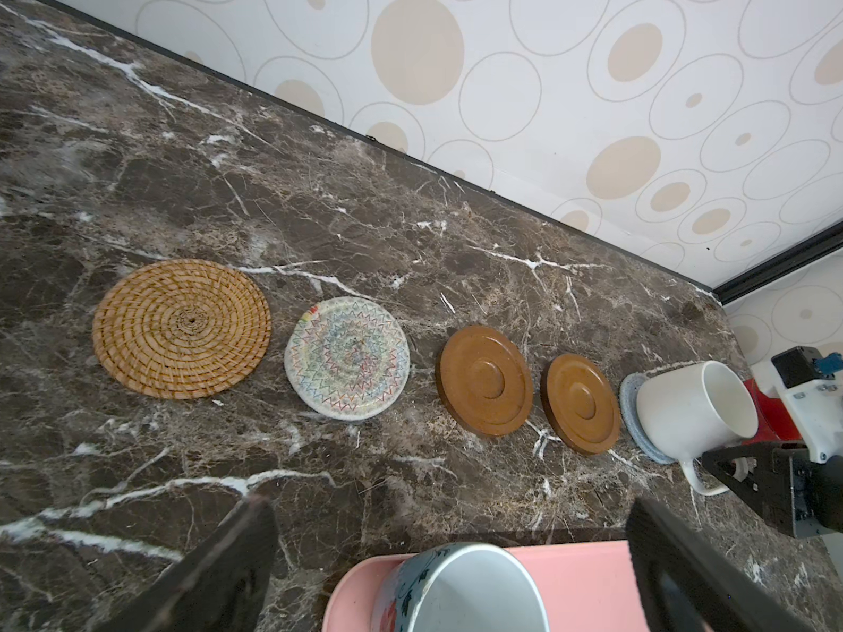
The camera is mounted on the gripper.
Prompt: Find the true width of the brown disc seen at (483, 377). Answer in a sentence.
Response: Side to side, the width of the brown disc seen at (483, 377) is about 10.7 cm.

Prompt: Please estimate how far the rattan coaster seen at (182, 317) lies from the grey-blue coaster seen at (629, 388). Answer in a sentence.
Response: The straight-line distance between the rattan coaster seen at (182, 317) and the grey-blue coaster seen at (629, 388) is 48.2 cm.

